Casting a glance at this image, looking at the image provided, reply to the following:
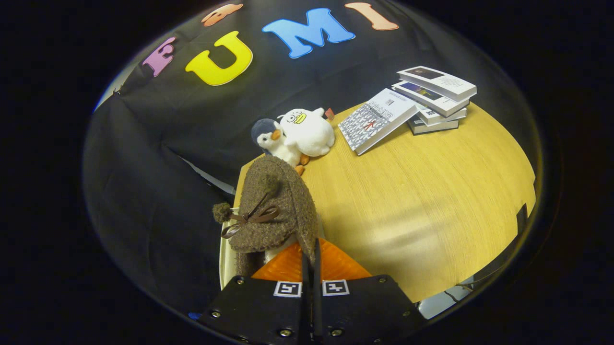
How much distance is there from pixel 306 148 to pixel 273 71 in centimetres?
46.6

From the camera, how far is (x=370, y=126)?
1.365 ft

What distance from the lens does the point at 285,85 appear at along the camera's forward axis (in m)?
0.593

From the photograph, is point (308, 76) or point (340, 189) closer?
point (340, 189)

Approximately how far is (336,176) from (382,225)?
210 millimetres

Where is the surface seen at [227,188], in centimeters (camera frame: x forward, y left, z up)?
(102.1, 60.6, -8.2)

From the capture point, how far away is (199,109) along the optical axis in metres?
0.575

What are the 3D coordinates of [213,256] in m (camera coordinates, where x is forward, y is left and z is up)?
(0.654, 0.557, -0.506)

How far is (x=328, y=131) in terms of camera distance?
1.618ft

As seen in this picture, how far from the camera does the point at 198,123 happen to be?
632 mm

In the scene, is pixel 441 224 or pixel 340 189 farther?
pixel 340 189

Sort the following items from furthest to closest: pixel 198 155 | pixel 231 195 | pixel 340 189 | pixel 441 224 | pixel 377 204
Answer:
1. pixel 231 195
2. pixel 198 155
3. pixel 340 189
4. pixel 377 204
5. pixel 441 224

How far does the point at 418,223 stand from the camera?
0.899ft

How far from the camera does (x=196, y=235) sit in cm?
63.6

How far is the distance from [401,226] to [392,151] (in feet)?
0.783

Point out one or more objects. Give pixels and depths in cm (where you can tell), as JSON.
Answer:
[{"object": "worktop", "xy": [431, 201], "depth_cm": 27.9}, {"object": "shoe", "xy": [273, 211]}, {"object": "thin bow", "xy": [250, 218]}]

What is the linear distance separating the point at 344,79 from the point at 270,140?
1.681ft

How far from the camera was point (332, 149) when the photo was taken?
52.5 centimetres
